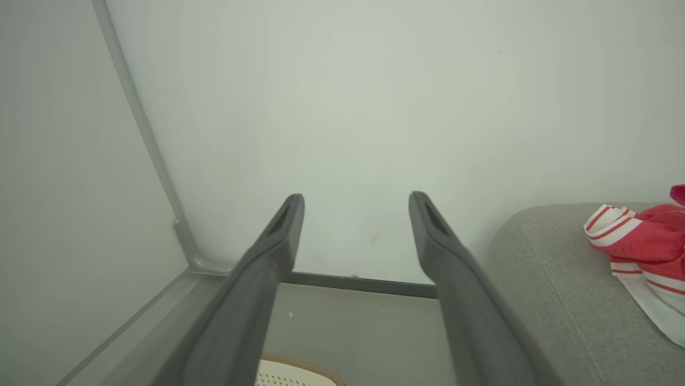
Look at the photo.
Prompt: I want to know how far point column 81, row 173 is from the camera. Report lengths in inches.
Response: roughly 22.3 inches

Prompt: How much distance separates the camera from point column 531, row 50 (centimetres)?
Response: roughly 42.5 centimetres

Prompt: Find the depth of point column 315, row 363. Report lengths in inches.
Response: roughly 23.1 inches

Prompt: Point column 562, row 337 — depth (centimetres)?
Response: roughly 28.1 centimetres

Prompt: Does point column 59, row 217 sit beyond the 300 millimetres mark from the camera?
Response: yep

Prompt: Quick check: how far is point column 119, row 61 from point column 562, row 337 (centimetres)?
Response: roughly 96.4 centimetres

